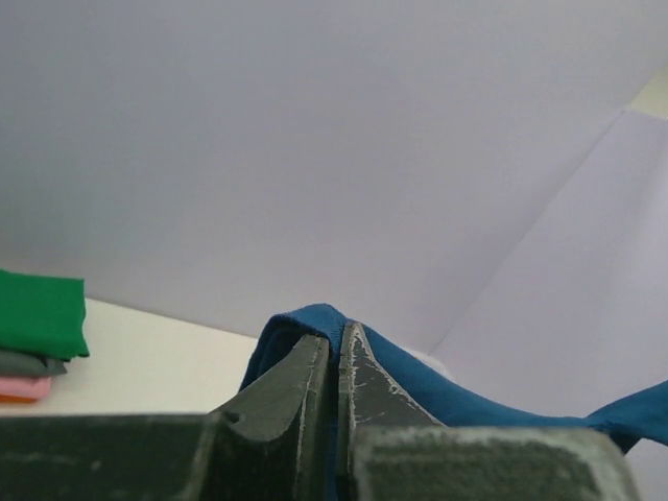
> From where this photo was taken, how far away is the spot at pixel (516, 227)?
Approx. 113.9 cm
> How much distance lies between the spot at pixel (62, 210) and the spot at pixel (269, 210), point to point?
Approx. 36.4 cm
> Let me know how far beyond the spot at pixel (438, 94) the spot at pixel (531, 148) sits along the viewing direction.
Approx. 13.4 cm
